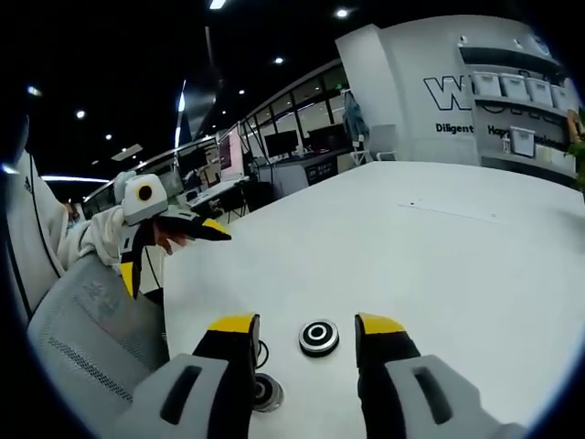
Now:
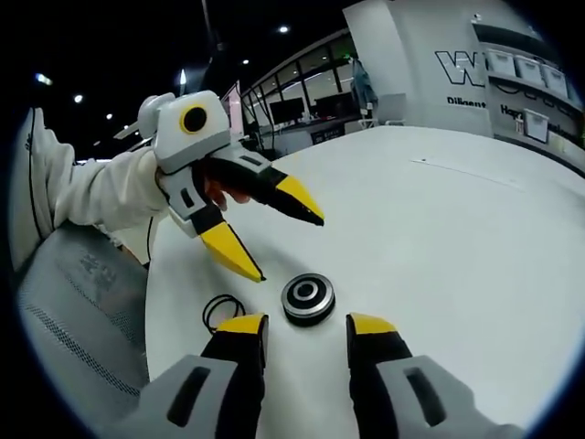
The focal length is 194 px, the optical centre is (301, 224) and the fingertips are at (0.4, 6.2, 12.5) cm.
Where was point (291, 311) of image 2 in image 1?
[305, 346]
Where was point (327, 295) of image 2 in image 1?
[333, 335]
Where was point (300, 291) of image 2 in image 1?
[313, 332]
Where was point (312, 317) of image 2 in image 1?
[323, 351]
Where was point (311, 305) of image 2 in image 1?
[321, 343]
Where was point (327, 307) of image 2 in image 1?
[334, 344]
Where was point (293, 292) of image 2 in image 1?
[308, 333]
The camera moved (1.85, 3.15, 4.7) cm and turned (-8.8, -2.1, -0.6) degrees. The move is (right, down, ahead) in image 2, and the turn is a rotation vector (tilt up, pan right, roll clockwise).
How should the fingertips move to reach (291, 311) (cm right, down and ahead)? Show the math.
Same point in image 1: (305, 346)
Lens distortion: too large to triangulate
Depth: about 13.3 cm
Right of the camera: about -0.8 cm
Down from the camera: about 6.4 cm
Offset = (right, down, depth) - fingertips = (-0.8, 6.4, 13.3) - (0.4, 6.2, 12.5) = (-1.2, 0.2, 0.8) cm
Would the fingertips close on that exact spot? maybe
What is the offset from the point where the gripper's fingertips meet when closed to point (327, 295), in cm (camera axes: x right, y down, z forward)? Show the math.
Same point in image 1: (333, 335)
Lens distortion: too large to triangulate
Depth: about 13.6 cm
Right of the camera: about 1.9 cm
Down from the camera: about 5.3 cm
Offset = (right, down, depth) - fingertips = (1.9, 5.3, 13.6) - (0.4, 6.2, 12.5) = (1.5, -0.9, 1.1) cm
Would the fingertips close on that exact spot? maybe
